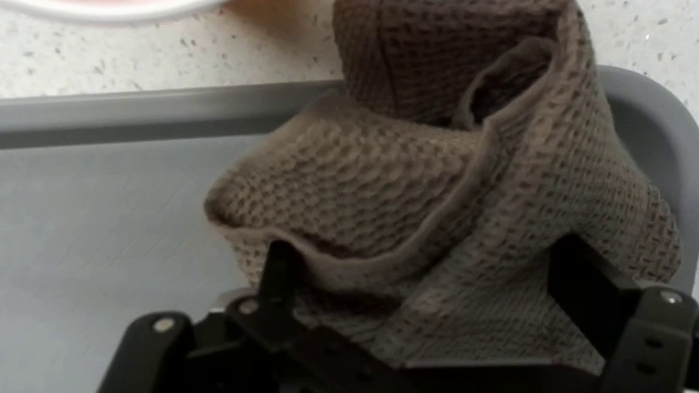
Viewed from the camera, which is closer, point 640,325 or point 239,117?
point 640,325

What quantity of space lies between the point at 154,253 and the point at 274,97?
0.09m

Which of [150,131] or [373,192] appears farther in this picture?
[150,131]

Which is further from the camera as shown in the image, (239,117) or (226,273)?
(226,273)

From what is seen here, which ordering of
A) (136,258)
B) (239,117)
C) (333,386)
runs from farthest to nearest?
(136,258) > (239,117) > (333,386)

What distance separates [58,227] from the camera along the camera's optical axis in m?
0.20

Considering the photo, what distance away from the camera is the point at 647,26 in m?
0.20

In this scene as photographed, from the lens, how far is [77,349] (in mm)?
212

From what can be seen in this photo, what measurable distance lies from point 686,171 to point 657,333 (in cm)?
13.1

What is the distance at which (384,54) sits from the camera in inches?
5.90

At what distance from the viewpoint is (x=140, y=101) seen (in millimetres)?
172

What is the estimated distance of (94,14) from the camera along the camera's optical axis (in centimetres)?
7.1

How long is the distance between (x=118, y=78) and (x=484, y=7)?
0.14 meters

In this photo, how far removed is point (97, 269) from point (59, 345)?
0.141ft

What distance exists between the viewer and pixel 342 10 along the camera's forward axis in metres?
0.15

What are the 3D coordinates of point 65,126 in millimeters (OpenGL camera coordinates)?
(-105, 26, -173)

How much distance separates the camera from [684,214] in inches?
7.94

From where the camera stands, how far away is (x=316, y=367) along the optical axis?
0.09 meters

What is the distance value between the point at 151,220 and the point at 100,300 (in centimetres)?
4.5

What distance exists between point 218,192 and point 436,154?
69 millimetres

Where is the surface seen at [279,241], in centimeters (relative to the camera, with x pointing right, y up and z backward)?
(-2.2, -1.4, -14.6)

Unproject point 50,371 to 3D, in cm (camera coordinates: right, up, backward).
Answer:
(-13.7, -8.0, -21.4)

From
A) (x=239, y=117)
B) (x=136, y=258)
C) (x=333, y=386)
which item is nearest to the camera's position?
(x=333, y=386)
